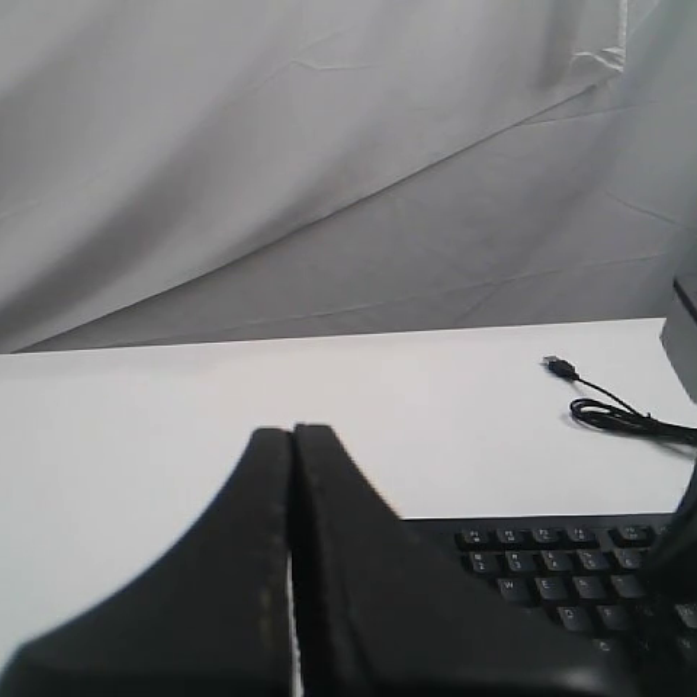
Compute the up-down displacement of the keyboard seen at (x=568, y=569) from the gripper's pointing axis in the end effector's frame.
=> In the wrist view, the vertical jog that puts the tool tip in line with the keyboard is 11 centimeters down.
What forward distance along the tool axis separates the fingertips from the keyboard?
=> Moving straight along its axis, the tool tip reaches the level of the keyboard after 12 centimeters.
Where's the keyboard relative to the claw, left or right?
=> To bring the tool in line with the keyboard, nudge it right.
